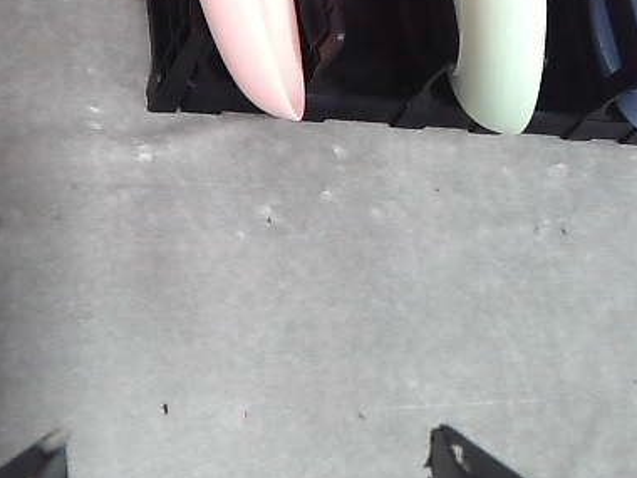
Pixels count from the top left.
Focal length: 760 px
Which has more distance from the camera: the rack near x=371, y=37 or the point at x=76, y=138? The rack near x=371, y=37 is deeper.
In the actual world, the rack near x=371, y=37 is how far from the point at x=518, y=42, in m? That's roughly 0.140 metres.
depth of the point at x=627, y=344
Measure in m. It's 0.517 metres away.
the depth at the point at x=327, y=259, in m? Maybe 0.437 metres.
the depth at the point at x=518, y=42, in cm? Estimated at 36.9 centimetres.
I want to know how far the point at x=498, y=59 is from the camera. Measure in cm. The depth is 37.9 centimetres.
